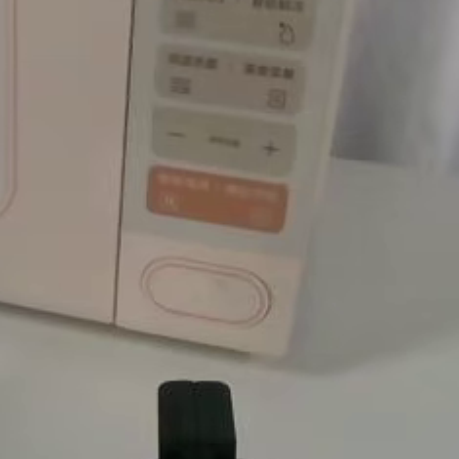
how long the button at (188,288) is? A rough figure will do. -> approximately 6 cm
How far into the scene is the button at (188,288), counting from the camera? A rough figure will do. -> approximately 34 cm
